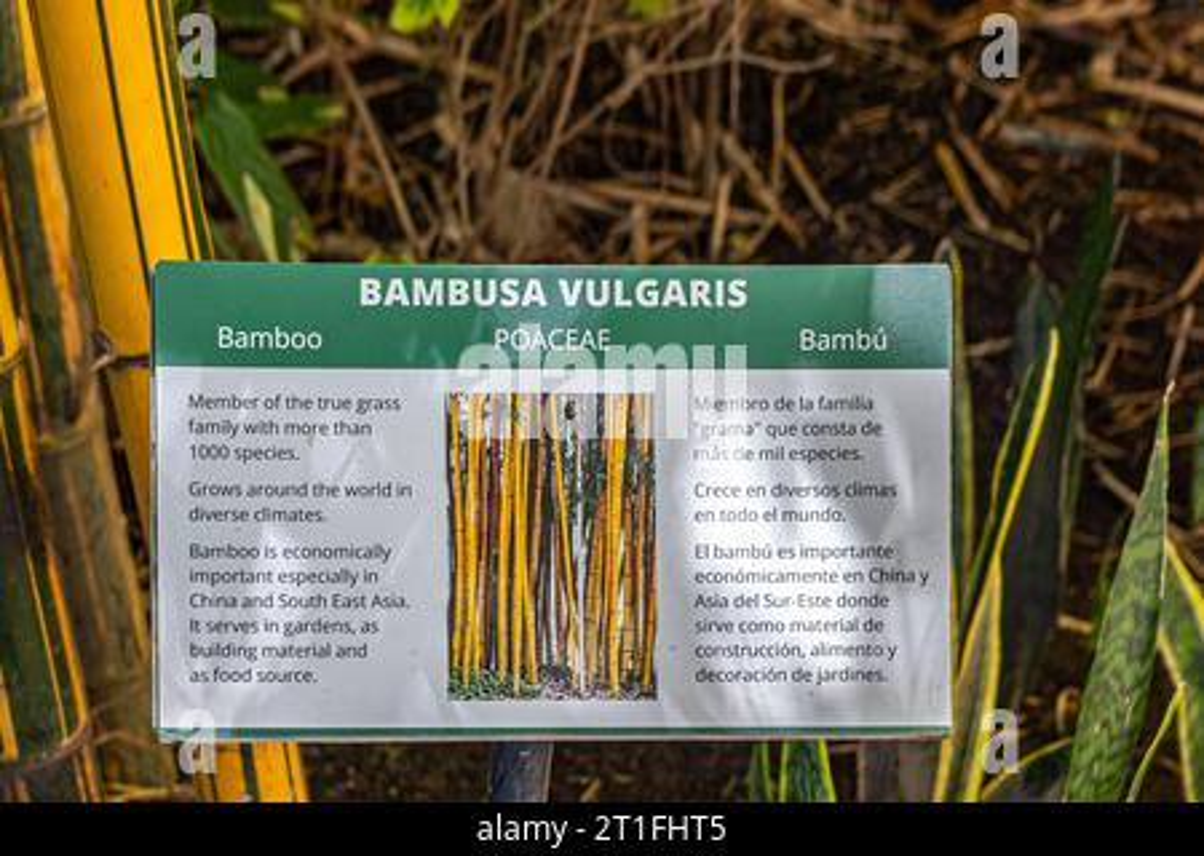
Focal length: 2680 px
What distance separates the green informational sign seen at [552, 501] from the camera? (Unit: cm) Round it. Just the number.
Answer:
101
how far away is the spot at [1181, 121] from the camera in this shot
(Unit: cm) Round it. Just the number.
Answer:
112
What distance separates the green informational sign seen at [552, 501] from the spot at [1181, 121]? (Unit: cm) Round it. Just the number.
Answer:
32
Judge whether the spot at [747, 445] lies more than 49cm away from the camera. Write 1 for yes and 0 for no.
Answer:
1
